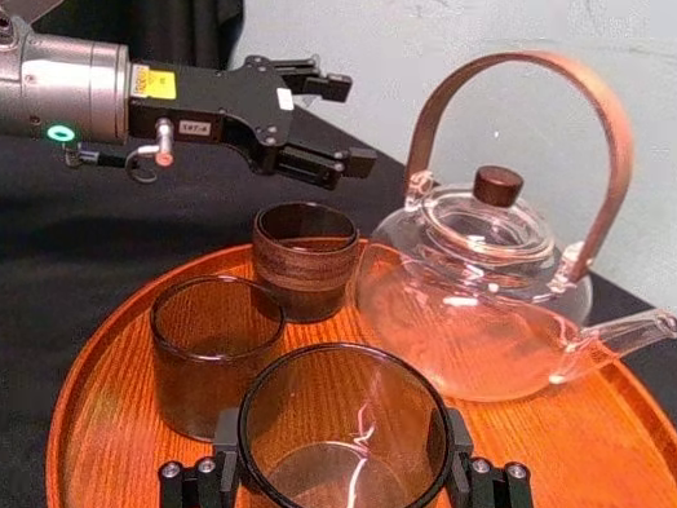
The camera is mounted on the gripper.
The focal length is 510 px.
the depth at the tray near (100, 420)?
~258 millimeters

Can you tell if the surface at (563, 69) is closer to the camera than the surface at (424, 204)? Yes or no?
yes

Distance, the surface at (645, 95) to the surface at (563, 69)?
~230 millimeters

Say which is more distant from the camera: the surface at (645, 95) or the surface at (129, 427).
the surface at (645, 95)

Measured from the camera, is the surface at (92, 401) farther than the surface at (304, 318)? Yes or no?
no

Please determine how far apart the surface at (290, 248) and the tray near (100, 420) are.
~145 millimeters

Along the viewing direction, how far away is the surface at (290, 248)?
~322 millimeters

